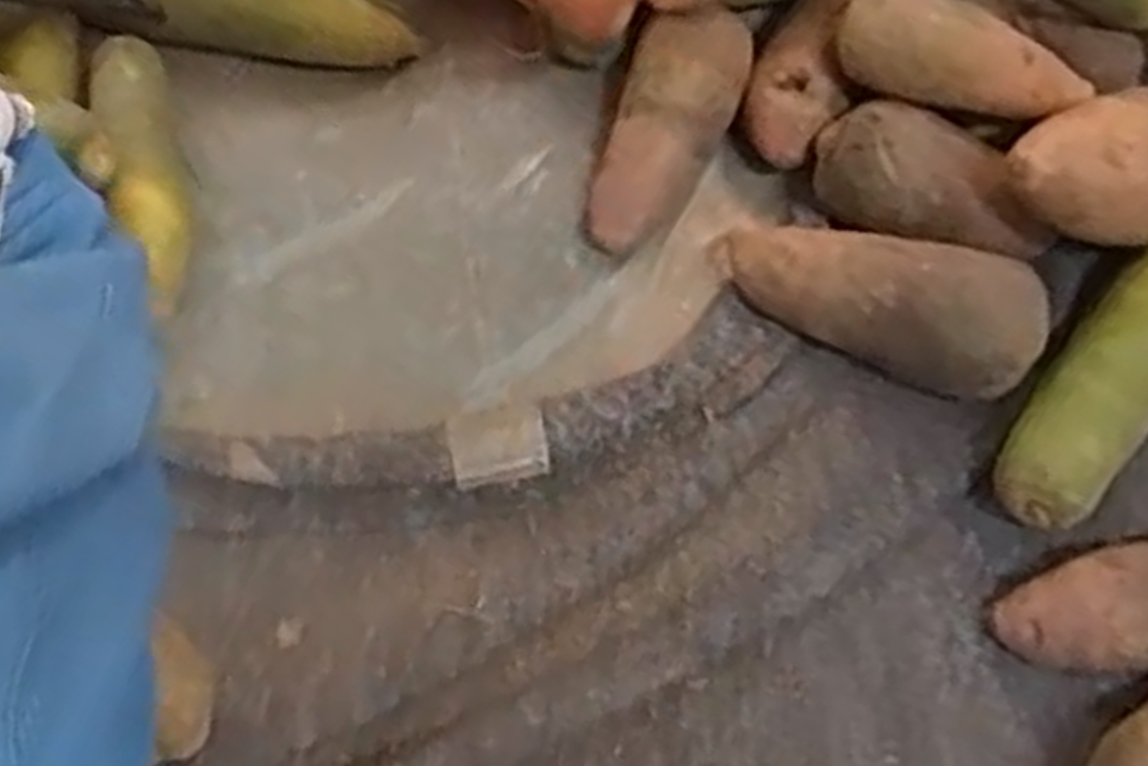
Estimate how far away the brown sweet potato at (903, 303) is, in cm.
68.8
